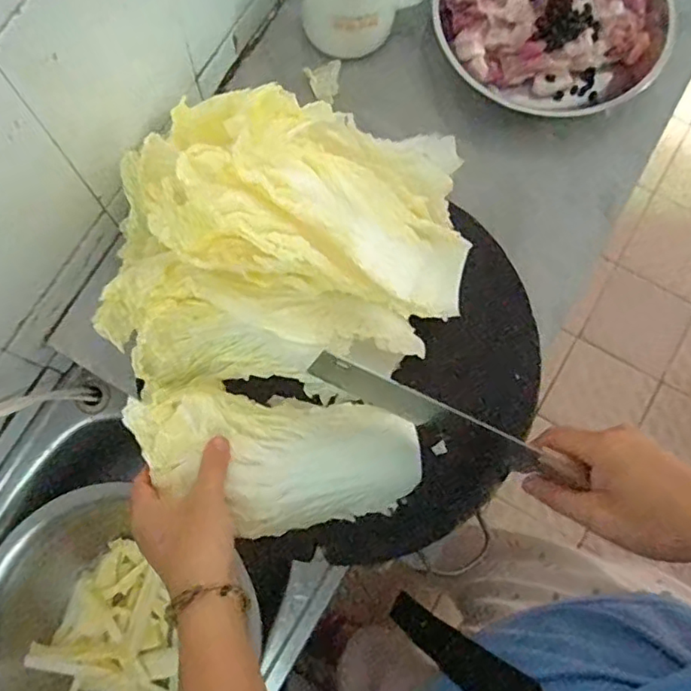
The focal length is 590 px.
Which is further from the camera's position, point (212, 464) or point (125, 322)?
point (125, 322)

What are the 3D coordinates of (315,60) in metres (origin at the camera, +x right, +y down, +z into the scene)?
(-0.032, -0.281, 0.601)

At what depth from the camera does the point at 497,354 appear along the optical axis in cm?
50.3

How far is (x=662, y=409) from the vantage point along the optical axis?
1353mm

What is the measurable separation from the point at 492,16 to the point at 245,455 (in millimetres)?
475

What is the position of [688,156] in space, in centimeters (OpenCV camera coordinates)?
(80.0, -44.1, 147.9)

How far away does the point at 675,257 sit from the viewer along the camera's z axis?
1.391 metres

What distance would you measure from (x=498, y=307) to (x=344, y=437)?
172 millimetres

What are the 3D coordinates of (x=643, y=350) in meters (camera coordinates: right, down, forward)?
(0.643, 0.013, 1.343)

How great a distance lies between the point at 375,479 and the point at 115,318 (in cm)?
23.8

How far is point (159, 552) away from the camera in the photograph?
37.0 centimetres

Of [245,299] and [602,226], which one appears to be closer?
[245,299]

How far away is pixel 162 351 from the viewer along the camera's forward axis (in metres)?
0.454

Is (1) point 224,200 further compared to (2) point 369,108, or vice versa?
(2) point 369,108

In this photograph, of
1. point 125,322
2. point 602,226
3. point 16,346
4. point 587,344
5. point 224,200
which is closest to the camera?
point 224,200

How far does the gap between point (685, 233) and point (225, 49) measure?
1208mm

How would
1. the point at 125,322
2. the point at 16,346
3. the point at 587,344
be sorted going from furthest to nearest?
1. the point at 587,344
2. the point at 16,346
3. the point at 125,322

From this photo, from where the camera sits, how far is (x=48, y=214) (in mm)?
469

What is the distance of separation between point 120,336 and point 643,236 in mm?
1284

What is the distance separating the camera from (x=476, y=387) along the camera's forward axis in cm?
49.5

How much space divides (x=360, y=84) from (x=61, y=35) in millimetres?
308

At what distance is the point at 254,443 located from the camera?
442 mm

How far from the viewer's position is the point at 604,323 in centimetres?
135.1
